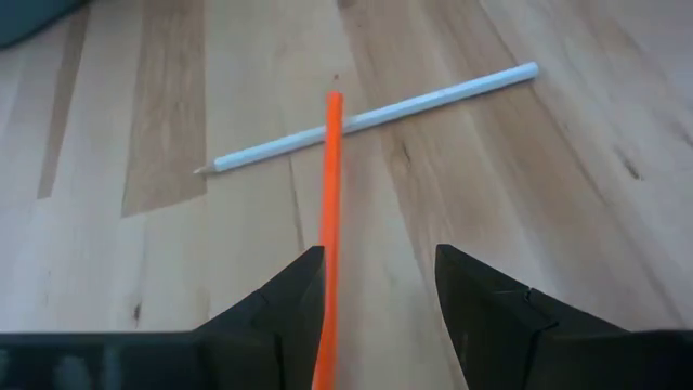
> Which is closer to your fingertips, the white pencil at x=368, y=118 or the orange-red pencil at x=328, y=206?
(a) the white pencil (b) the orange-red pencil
b
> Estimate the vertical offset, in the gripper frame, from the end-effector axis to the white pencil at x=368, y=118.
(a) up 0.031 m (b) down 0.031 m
a
